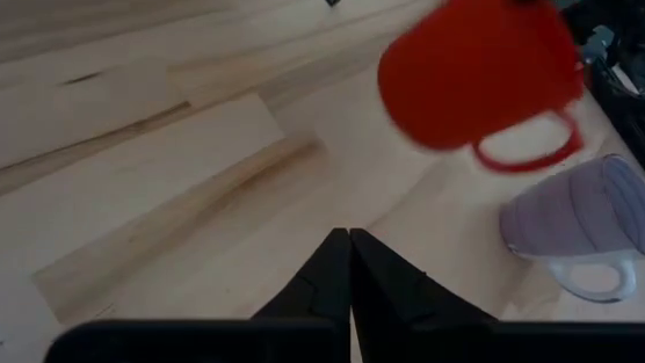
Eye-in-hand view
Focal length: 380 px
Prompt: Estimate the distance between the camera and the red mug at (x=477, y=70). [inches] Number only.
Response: 7.5

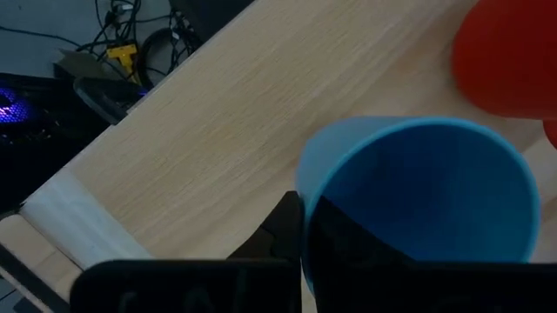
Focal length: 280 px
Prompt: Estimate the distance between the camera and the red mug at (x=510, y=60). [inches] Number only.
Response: 5.3

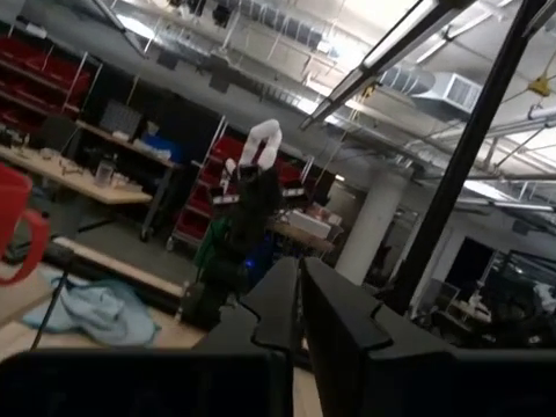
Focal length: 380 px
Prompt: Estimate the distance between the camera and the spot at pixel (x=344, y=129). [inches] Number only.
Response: 197.5

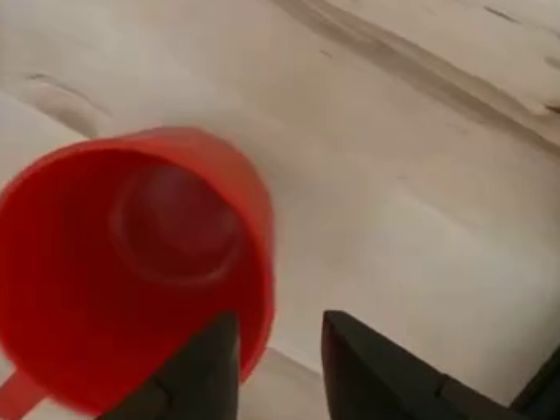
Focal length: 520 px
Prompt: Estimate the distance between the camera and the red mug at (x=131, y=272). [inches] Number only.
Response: 9.0

